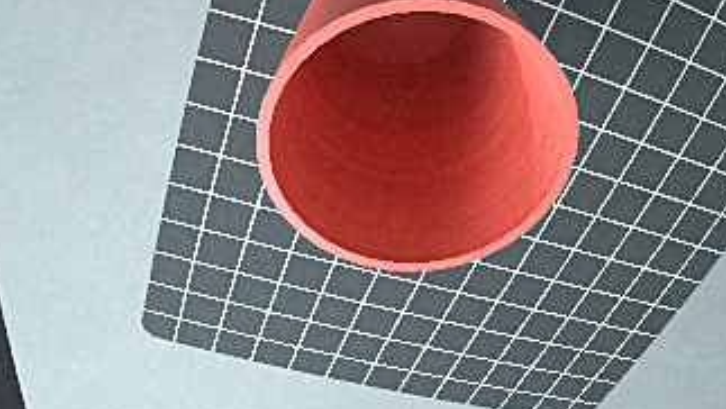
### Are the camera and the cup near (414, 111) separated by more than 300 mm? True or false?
False.

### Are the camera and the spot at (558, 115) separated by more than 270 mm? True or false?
False.

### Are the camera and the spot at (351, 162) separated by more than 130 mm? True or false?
True.

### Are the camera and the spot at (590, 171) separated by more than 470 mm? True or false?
False.

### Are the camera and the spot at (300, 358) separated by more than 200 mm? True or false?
True.

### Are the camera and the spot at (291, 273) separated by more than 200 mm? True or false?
True.

